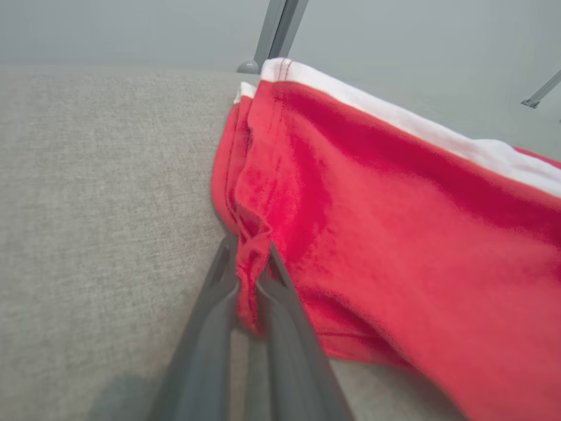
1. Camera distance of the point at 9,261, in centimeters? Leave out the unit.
8
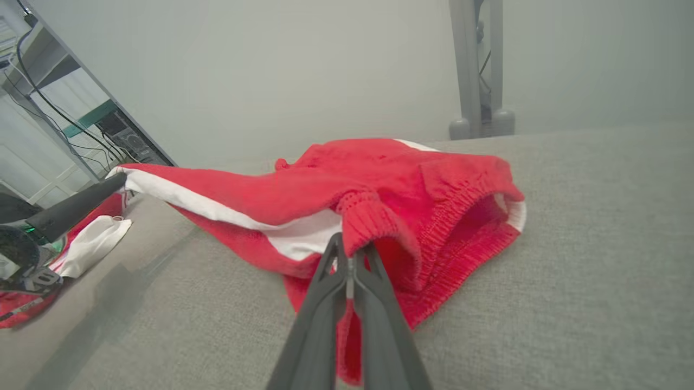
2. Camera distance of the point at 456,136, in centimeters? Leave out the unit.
55
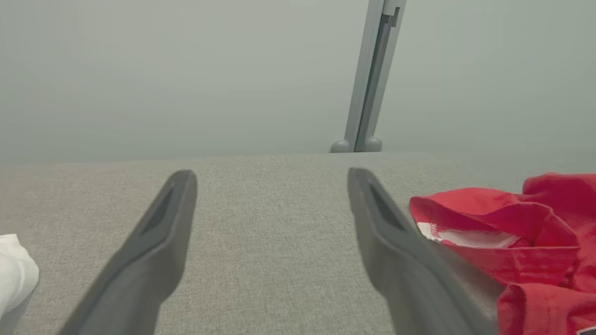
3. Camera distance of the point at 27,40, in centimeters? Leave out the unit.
54
